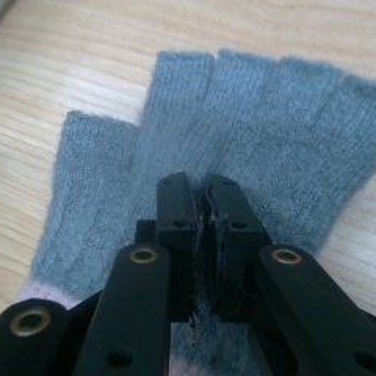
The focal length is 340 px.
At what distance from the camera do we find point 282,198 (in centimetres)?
9.4

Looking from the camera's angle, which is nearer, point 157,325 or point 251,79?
point 157,325

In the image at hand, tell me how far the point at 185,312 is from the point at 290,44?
0.143m

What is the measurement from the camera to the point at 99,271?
0.315 ft

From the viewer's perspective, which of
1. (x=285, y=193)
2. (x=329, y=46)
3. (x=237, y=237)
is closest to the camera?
(x=237, y=237)

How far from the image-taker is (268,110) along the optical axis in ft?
0.336

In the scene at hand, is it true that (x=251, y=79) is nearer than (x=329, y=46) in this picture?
Yes

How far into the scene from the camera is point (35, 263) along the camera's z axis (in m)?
0.107

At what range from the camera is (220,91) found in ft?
0.363

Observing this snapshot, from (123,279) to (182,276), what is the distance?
0.058 feet

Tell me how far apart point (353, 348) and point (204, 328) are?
41 mm

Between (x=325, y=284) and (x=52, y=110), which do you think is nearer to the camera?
(x=325, y=284)

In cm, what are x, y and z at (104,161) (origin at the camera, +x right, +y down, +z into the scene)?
(-2.8, -0.8, 11.0)

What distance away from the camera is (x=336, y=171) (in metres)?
0.095

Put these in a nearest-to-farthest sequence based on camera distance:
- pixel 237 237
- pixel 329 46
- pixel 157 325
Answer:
pixel 157 325 < pixel 237 237 < pixel 329 46

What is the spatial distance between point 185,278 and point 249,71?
71 mm

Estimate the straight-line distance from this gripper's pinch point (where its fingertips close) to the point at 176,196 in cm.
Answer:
2.7

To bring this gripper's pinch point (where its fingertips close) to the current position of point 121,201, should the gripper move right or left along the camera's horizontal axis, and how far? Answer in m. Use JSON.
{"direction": "left", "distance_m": 0.020}

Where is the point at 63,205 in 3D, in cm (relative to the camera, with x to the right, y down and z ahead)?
(-4.0, 0.6, 10.7)

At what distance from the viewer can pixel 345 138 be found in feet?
0.316

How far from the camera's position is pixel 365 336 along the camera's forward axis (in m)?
0.052

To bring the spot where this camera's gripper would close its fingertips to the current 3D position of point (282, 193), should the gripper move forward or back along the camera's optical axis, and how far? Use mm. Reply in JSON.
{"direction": "back", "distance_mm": 18}

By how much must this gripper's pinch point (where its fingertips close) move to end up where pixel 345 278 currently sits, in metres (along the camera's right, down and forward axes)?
(0.055, 0.025, 0.011)

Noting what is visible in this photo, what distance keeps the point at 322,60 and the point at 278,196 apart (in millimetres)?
99

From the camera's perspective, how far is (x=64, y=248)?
0.328ft

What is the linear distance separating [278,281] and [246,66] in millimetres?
75

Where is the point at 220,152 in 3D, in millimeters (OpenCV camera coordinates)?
(9, -10, 101)
